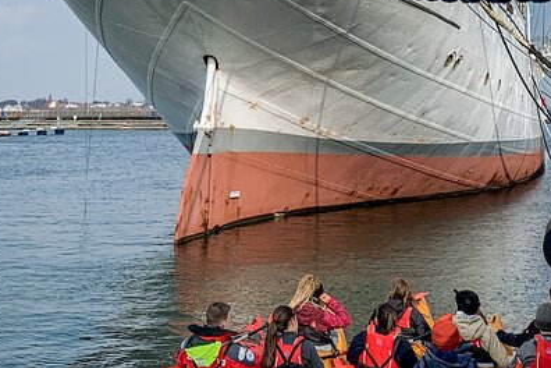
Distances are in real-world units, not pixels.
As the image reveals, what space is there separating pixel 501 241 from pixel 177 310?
853 cm

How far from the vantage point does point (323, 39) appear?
1763cm

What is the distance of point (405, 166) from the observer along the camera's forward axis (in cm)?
2164

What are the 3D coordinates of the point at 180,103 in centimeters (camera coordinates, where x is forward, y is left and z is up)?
(1977, 211, 177)

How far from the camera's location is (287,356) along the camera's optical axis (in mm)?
8507

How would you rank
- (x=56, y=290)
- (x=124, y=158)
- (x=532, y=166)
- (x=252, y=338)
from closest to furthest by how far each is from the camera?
(x=252, y=338) → (x=56, y=290) → (x=532, y=166) → (x=124, y=158)

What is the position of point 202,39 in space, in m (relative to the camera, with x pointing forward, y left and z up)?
(17.49, 1.43, 2.83)

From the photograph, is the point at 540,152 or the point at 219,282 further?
the point at 540,152

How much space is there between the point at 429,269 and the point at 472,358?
28.9 ft

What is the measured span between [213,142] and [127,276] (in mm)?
3245

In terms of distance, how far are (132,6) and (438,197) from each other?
1039 cm

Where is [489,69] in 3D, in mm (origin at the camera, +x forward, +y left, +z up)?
(23755, -5720, 3074)

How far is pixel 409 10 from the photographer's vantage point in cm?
1820

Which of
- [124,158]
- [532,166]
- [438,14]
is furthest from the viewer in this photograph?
[124,158]

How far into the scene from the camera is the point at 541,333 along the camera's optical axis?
8.31 metres

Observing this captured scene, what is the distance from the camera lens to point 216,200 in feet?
59.9

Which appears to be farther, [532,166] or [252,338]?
[532,166]

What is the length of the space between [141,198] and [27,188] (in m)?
6.67

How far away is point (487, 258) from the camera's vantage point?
17.5 meters

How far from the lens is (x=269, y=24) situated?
56.2 feet

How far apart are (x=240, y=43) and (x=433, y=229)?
6250 mm

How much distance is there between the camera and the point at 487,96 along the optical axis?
78.6ft
